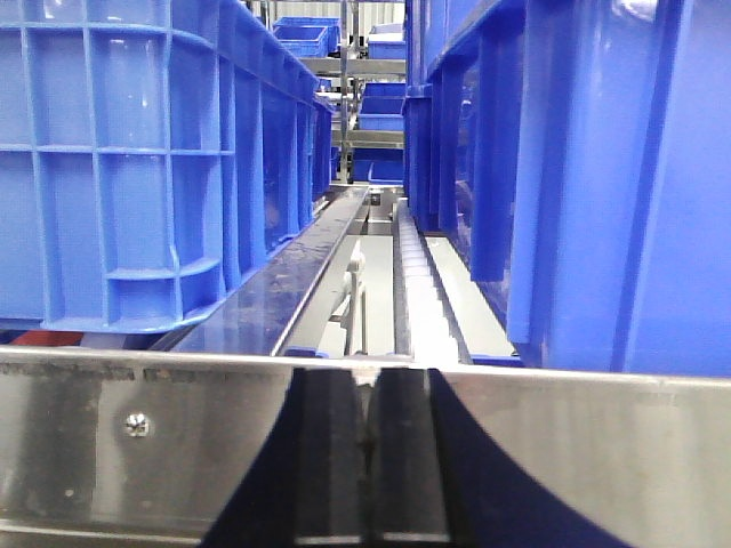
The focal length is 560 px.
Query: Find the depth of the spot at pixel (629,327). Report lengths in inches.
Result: 8 inches
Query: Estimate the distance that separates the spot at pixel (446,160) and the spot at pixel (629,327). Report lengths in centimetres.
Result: 34 centimetres
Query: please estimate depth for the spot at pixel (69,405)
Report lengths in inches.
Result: 8 inches
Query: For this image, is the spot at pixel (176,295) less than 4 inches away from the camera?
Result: Nope
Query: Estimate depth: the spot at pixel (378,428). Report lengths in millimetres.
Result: 89 millimetres
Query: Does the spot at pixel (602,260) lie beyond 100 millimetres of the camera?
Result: Yep
